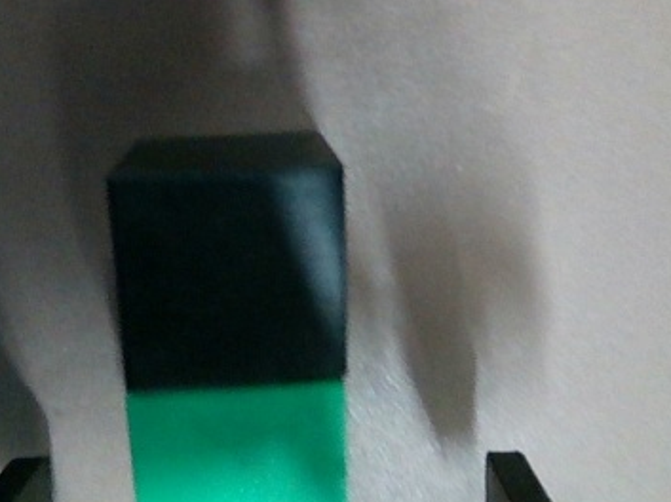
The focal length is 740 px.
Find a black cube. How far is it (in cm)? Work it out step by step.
Pixel: (227, 223)
Endpoints: (114, 266), (345, 255)
Apparent size = √((345 - 114)² + (266 - 255)²) = 231 px
Actual size ≈ 3.6 cm
Depth = focal length · actual size / apparent size = 740 · 3.6 / 231 = 11.5 cm
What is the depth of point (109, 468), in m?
0.155
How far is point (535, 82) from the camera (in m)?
0.147
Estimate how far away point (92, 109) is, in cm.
13.9
